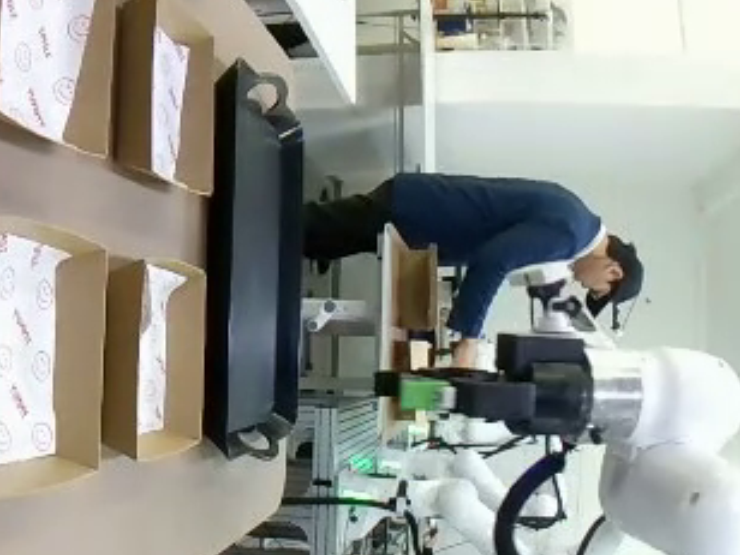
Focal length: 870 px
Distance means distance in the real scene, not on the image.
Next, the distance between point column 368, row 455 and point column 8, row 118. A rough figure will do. 2.4 m or so.
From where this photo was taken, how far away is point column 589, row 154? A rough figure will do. I'd estimate 4.4 m.
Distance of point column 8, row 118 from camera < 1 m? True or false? true
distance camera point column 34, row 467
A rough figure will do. Around 0.5 m.
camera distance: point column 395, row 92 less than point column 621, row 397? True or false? false
